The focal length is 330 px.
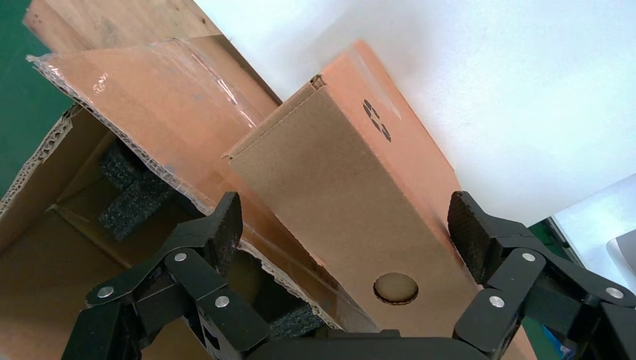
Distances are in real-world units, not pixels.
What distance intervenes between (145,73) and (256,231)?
130mm

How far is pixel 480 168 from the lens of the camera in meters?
0.371

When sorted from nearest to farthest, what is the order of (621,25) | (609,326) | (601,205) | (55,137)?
(609,326), (55,137), (621,25), (601,205)

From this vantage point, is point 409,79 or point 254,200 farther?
point 409,79

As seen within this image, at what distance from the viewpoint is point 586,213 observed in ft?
2.534

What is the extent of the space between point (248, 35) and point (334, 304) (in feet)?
0.872

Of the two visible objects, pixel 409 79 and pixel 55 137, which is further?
pixel 409 79

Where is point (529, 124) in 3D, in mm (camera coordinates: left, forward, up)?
(-221, 341, 62)

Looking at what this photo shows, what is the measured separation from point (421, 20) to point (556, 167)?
0.732 feet

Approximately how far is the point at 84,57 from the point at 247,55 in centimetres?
17.3

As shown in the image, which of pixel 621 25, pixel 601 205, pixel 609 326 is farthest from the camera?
pixel 601 205

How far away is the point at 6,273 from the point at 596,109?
0.600 metres

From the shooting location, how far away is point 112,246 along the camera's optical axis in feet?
1.311

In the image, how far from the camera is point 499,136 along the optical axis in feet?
1.149

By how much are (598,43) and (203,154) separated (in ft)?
1.193

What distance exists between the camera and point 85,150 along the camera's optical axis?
11.22 inches

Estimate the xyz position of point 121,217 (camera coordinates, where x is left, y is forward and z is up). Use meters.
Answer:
(0.234, 0.384, -0.040)

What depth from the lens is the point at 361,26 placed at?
313 millimetres

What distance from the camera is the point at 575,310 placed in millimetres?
94

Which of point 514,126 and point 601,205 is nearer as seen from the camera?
point 514,126

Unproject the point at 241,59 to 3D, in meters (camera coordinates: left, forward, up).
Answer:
(0.085, 0.358, 0.137)

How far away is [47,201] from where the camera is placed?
320 mm

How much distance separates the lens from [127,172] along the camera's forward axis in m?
0.356
